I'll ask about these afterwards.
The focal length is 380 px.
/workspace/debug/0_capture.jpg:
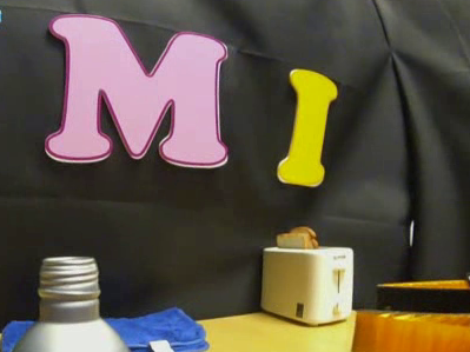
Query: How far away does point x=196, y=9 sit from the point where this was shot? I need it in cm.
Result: Roughly 78.6 centimeters.
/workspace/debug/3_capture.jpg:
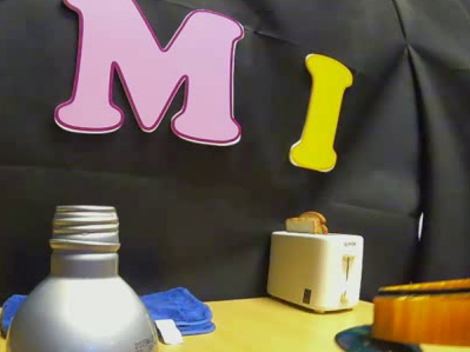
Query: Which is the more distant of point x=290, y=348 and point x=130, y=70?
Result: point x=130, y=70
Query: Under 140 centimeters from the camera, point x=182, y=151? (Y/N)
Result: Y
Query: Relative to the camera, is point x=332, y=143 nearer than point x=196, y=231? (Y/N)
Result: N
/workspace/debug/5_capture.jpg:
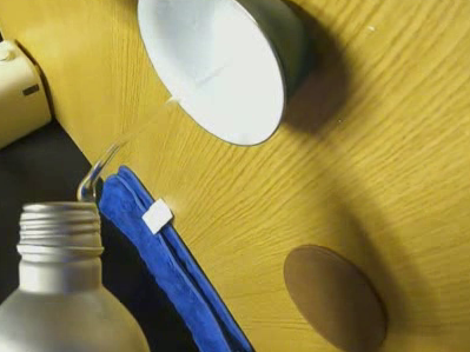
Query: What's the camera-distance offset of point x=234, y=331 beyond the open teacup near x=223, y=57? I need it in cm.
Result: Around 28.0 centimeters deeper.
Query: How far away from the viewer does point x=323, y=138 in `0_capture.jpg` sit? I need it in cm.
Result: Approximately 100.8 centimeters.
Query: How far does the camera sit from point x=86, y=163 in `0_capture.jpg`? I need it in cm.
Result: Somewhere near 61.3 centimeters.
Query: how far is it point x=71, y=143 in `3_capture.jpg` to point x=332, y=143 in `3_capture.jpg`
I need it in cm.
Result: They're about 66.0 centimeters apart.
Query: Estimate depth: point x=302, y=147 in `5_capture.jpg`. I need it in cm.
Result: About 19.5 centimeters from the camera.
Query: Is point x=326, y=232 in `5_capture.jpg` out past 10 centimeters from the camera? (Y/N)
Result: Y
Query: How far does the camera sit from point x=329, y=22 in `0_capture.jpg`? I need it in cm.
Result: Maybe 108.1 centimeters.
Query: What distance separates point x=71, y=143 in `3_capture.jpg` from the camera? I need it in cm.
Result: 57.8 centimeters, roughly.
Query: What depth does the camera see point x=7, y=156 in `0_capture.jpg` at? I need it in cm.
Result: Somewhere near 52.8 centimeters.
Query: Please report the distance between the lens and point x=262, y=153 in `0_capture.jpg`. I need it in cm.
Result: Maybe 86.8 centimeters.
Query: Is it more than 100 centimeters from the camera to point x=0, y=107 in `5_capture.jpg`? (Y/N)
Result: N
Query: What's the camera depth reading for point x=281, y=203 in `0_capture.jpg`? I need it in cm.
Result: 90.7 centimeters, roughly.
